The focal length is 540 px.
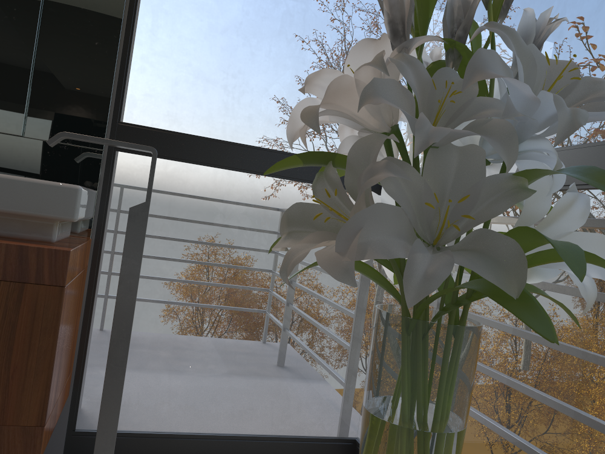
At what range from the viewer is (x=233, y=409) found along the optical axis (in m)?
6.32

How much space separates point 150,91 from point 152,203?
841mm

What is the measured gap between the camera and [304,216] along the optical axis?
69 centimetres

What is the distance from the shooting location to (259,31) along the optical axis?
170 inches

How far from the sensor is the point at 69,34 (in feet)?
5.32

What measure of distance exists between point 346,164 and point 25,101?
1291 mm

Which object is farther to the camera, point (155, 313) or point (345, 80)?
point (155, 313)

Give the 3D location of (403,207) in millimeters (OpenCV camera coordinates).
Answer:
(112, -21, 596)

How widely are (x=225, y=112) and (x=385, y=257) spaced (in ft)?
12.4

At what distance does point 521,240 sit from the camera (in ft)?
2.01

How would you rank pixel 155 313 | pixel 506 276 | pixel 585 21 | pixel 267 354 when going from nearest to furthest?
pixel 506 276, pixel 585 21, pixel 155 313, pixel 267 354

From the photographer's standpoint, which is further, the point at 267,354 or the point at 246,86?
the point at 267,354

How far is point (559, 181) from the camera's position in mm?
674

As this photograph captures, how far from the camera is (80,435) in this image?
169 centimetres

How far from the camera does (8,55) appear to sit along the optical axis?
1.56 meters

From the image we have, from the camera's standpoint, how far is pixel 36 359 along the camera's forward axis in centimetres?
120

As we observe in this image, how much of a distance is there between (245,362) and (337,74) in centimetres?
693

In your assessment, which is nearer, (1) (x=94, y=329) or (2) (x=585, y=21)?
(2) (x=585, y=21)

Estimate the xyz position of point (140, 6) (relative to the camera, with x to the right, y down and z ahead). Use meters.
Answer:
(-1.19, -1.61, 3.93)

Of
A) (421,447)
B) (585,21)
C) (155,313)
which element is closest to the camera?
(421,447)

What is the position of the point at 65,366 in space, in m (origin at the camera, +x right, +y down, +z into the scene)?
(-0.63, 0.37, 1.43)

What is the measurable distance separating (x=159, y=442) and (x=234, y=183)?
269 centimetres

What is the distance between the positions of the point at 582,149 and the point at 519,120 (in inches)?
23.1
